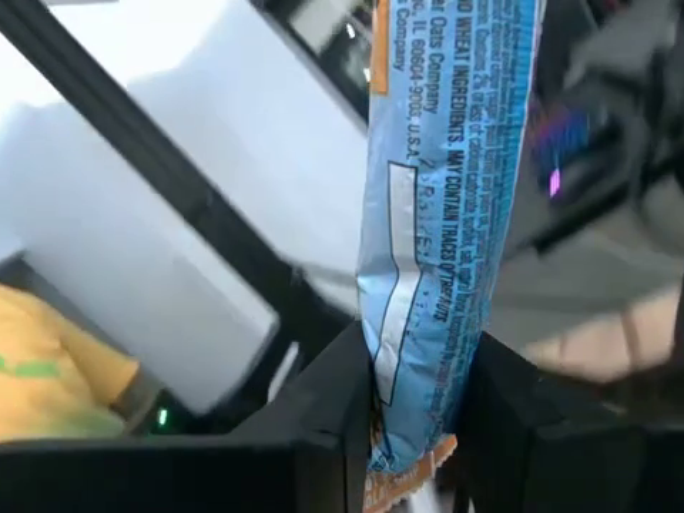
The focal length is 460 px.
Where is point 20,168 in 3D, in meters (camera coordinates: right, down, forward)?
(-1.780, -0.486, 2.632)

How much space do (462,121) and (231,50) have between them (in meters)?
3.197

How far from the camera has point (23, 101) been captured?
2.482m

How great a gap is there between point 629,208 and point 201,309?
2.608 meters

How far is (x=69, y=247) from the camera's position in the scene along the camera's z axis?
2.834 m

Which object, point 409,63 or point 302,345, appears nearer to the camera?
point 409,63

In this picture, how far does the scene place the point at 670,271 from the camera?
20.64 inches

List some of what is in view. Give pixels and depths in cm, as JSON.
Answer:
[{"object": "bright blue granola bar", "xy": [448, 185], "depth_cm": 6.5}]

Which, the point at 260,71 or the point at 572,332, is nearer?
the point at 572,332

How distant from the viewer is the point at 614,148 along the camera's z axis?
0.724m

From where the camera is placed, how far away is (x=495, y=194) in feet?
0.215

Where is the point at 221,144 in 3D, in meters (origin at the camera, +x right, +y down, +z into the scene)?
(-0.788, -0.735, 3.086)

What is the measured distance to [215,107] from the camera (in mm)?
3008

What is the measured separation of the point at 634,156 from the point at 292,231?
276.0 cm

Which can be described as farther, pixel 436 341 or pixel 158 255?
pixel 158 255

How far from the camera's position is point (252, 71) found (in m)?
2.972

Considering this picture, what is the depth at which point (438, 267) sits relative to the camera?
0.231 feet

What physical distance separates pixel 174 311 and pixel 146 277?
0.271 meters
